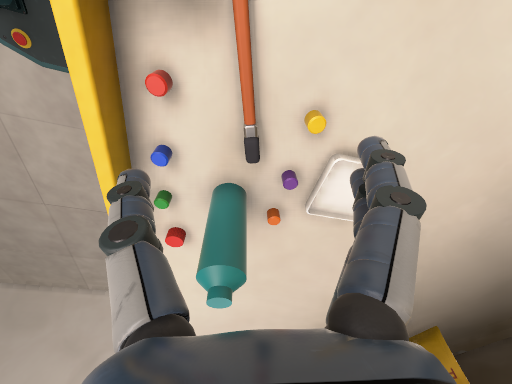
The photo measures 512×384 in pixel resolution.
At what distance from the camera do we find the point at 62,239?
5.221 ft

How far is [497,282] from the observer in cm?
56.9

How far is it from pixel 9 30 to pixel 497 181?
122.6 centimetres

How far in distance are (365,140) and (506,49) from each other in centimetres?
27.1

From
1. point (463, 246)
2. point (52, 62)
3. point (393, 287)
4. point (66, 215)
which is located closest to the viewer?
point (393, 287)

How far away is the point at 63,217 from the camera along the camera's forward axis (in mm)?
1444

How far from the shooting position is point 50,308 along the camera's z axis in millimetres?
1901

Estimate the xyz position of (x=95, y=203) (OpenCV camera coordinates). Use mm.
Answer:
(-1042, 75, 1373)

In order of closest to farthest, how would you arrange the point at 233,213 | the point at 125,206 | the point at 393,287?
the point at 393,287 → the point at 125,206 → the point at 233,213

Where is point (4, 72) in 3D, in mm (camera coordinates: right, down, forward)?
(-1058, -503, 890)

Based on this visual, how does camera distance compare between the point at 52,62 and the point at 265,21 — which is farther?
the point at 52,62

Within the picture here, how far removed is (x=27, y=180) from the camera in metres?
1.242

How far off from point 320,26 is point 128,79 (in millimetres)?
207

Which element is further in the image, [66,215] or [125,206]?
[66,215]

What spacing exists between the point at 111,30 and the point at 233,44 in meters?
0.116

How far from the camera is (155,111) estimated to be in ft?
0.829

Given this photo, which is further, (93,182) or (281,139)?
(93,182)

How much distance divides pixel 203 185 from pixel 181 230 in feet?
0.372

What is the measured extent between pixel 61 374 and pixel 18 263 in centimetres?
95.3

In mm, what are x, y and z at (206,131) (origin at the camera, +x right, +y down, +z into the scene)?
(-63, -77, 271)

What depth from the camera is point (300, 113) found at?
260 millimetres

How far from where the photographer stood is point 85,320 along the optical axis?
1898mm

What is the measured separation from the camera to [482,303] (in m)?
0.658
